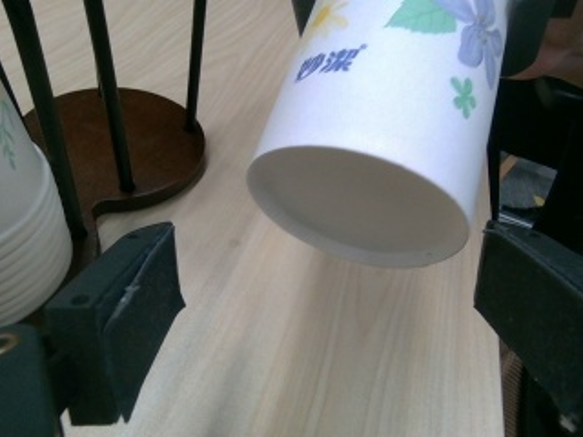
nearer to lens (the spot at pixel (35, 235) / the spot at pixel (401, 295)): the spot at pixel (35, 235)
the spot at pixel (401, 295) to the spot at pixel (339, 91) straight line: 6.4 inches
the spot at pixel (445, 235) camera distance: 3.5 inches
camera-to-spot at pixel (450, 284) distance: 9.0 inches
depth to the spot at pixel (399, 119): 3.0 inches
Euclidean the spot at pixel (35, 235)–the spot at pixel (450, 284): 8.2 inches
